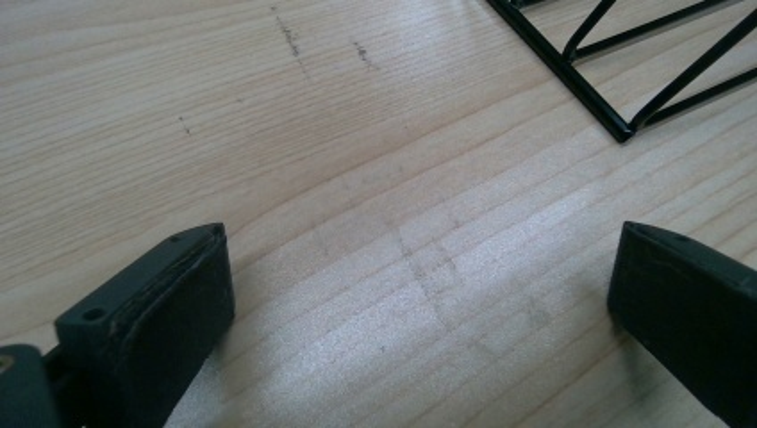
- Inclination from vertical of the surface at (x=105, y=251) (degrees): 90
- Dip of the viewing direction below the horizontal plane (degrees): 64
